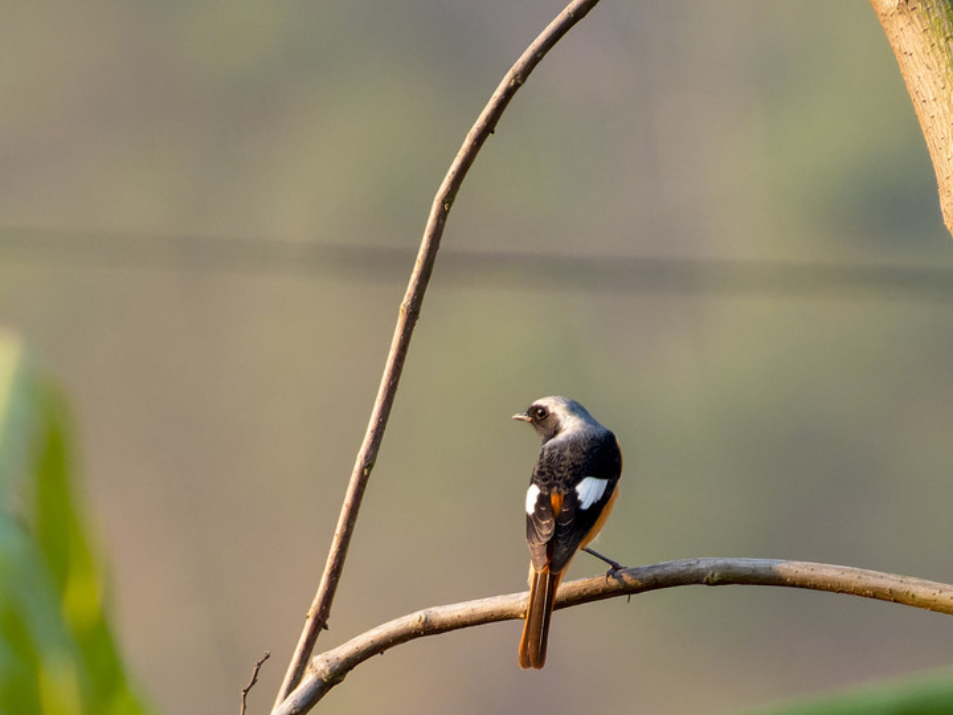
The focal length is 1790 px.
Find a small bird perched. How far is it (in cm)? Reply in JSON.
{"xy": [564, 505], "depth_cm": 92.0}
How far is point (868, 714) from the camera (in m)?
0.349
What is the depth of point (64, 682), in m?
0.328
